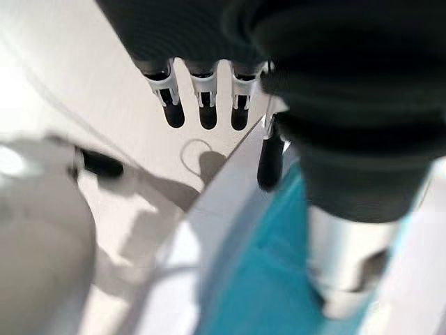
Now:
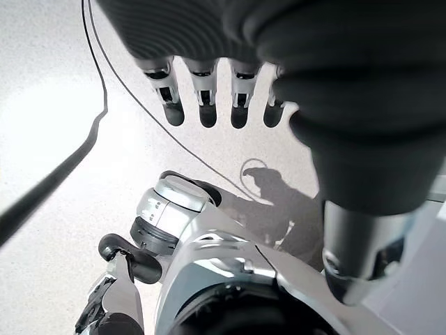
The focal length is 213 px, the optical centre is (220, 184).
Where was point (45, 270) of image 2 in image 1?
out of view
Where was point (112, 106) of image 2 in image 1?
out of view
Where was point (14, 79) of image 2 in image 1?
out of view
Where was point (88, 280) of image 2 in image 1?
out of view
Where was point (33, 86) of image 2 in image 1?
out of view
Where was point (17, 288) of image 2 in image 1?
out of view
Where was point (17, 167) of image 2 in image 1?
out of view
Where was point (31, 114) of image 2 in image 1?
out of view
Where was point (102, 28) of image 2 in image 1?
out of view
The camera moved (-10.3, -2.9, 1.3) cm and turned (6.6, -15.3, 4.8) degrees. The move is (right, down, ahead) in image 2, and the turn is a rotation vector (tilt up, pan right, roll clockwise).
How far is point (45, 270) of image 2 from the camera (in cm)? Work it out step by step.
Same point in image 1: out of view, so can't triangulate
Estimated depth: about 58.2 cm
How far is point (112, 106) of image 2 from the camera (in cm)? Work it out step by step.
Same point in image 1: out of view, so can't triangulate
Estimated depth: about 60.2 cm
